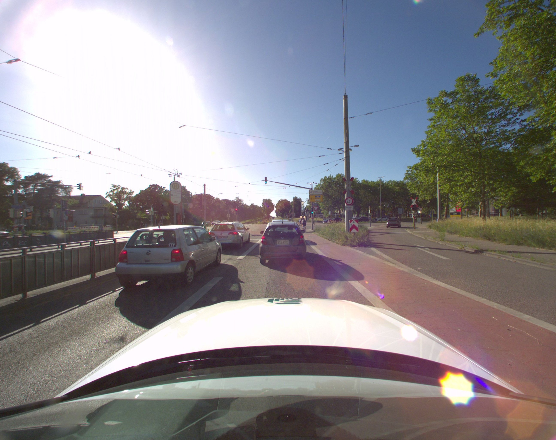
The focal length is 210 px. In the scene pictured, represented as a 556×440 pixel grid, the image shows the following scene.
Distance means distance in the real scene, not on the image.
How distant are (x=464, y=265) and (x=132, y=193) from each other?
7892 centimetres

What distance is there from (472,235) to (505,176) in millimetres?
10232

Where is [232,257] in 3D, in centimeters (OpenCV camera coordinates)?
(-210, 160, 882)

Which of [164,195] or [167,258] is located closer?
[167,258]

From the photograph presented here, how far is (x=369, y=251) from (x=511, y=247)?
21.2ft

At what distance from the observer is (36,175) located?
64.3 metres

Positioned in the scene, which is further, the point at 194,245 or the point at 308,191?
the point at 308,191

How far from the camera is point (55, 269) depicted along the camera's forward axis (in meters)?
4.64

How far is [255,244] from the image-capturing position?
1308 cm

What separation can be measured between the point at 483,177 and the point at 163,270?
25868 millimetres

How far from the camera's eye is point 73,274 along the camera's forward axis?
16.3 feet

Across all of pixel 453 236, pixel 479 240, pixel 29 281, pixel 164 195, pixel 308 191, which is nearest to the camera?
pixel 29 281

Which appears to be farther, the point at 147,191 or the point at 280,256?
the point at 147,191

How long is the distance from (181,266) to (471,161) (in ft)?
92.6

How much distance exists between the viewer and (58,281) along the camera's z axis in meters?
4.66

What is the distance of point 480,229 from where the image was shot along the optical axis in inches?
520

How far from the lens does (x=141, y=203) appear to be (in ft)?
213

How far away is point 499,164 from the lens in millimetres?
17514

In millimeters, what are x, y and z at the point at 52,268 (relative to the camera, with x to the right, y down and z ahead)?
(-5090, 1095, 4610)

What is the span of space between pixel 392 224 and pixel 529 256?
84.1 feet

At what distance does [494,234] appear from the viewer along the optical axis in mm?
12344

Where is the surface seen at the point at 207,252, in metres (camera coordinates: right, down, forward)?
(-2.22, 0.99, 6.23)

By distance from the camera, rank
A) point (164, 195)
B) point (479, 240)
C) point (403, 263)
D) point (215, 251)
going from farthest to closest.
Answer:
point (164, 195) > point (479, 240) > point (403, 263) > point (215, 251)
